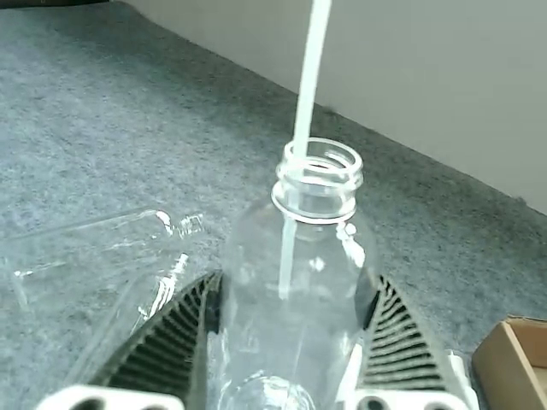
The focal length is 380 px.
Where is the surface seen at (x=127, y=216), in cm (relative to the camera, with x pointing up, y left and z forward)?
(-0.8, 11.5, 28.5)

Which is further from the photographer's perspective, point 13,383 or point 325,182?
point 13,383

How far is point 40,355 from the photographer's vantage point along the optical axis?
0.198 meters

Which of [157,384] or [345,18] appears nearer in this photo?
[157,384]

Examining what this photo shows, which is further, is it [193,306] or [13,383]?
[13,383]

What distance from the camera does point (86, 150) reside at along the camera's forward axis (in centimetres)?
33.3

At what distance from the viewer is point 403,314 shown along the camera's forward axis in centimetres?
10.6

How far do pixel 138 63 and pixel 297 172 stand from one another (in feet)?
1.524

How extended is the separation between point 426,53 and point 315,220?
1.317 feet

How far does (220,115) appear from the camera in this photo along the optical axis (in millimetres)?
431

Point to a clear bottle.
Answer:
(316,248)

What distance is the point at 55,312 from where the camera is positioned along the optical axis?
0.217 metres

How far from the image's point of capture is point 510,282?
32.3 centimetres

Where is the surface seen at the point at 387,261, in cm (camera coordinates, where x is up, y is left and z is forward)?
(-4.5, -8.3, 31.0)

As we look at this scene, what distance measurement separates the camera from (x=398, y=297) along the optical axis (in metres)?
0.113

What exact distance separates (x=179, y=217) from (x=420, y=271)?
19.5 centimetres

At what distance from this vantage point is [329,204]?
0.104 meters
